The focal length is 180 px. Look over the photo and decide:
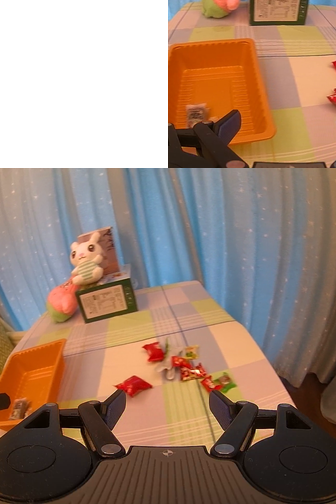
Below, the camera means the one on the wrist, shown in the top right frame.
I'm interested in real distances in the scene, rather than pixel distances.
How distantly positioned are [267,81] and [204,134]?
352 millimetres

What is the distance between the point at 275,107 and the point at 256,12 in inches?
13.96

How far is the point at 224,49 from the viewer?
0.445 meters

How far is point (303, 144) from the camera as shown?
0.319m

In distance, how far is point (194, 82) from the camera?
17.08 inches

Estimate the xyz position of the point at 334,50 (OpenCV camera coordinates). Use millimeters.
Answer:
(254, -104, 520)

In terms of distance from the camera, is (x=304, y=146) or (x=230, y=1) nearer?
(x=304, y=146)

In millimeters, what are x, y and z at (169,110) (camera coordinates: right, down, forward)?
(-169, 54, 343)

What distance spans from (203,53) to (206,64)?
3.0 centimetres

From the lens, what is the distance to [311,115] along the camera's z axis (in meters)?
0.365

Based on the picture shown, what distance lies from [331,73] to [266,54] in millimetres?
187

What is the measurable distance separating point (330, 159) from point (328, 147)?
2.5 centimetres

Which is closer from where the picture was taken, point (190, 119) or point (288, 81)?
point (190, 119)

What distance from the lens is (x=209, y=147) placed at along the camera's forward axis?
7.8 cm

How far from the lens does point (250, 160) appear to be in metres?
0.303

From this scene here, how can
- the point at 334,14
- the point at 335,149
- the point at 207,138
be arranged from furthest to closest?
the point at 334,14, the point at 335,149, the point at 207,138

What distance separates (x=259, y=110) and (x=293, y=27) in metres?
0.403

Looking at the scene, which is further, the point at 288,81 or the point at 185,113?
the point at 288,81

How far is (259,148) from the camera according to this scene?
0.319m

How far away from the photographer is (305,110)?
37.3 cm

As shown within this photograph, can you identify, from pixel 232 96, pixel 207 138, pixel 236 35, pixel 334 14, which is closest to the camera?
pixel 207 138

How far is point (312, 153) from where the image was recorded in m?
0.306

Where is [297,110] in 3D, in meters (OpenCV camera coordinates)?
(0.093, 0.056, 0.376)
